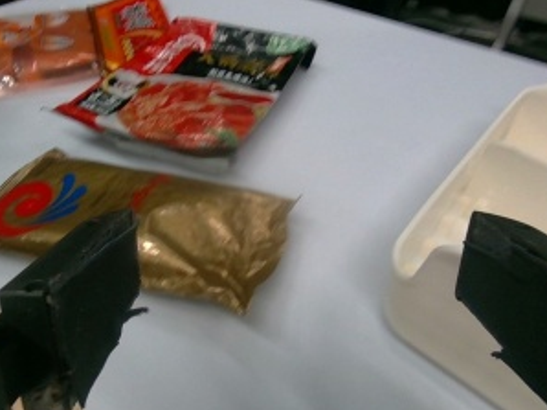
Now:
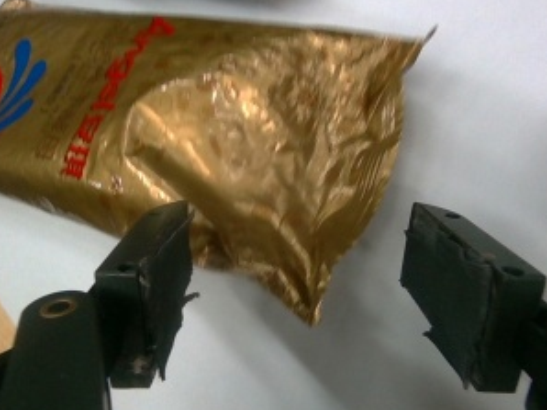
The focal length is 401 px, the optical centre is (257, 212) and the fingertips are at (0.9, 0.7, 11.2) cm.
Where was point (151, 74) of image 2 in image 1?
[160, 199]
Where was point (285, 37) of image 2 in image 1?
[231, 191]
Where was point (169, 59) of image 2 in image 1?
[170, 193]
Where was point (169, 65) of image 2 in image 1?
[170, 196]
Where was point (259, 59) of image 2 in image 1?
[219, 199]
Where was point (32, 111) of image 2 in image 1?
[78, 211]
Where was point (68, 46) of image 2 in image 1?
[103, 180]
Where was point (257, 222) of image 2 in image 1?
[216, 273]
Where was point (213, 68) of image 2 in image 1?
[196, 200]
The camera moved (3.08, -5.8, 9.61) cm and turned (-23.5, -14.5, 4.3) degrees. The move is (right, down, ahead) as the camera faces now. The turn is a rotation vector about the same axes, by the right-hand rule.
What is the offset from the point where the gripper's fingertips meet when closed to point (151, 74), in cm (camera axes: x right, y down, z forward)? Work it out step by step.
In image 1: (160, 199)
Lens distortion: small
Without the rotation = (160, 199) rotated by (23.5, 14.5, -4.3) degrees = (253, 29)
Shift in x = 253 − 151 = 102 px
Pixels from centre = 253 − 257 = -4 px
Depth = (focal length × move right − pixels from centre × move ahead) / shift = (401 × 3.08 − (-4) × 9.61) / 102 = (1235.08 − (-38.44)) / 102 = 1273.52 / 102 = 12.5 cm
Right of the camera = (x − centre x) × depth / focal length = (151 − 257) × 12.5 / 401 = -3.3 cm
Down from the camera = (y − centre y) × depth / focal length = (74 − 212) × 12.5 / 401 = -4.3 cm
From the fingertips = (right, down, depth) − fingertips = (-3.3, -4.3, 12.5) − (0.9, 0.7, 11.2) = (-4.2, -5.0, 1.3) cm
If I closed now, would that point be between the fingertips? no
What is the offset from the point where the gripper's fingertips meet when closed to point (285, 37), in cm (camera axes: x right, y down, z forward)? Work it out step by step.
In image 1: (231, 191)
Lens distortion: small
Without the rotation = (231, 191) rotated by (23.5, 14.5, -4.3) degrees = (329, 8)
Shift in x = 329 − 285 = 44 px
Pixels from centre = 329 − 257 = 72 px
Depth = (focal length × move right − pixels from centre × move ahead) / shift = (401 × 3.08 − 72 × 9.61) / 44 = (1235.08 − 691.92) / 44 = 543.16 / 44 = 12.3 cm
Right of the camera = (x − centre x) × depth / focal length = (285 − 257) × 12.3 / 401 = 0.9 cm
Down from the camera = (y − centre y) × depth / focal length = (37 − 212) × 12.3 / 401 = -5.4 cm
From the fingertips = (right, down, depth) − fingertips = (0.9, -5.4, 12.3) − (0.9, 0.7, 11.2) = (0.0, -6.1, 1.1) cm
If I closed now, would that point be between the fingertips? no
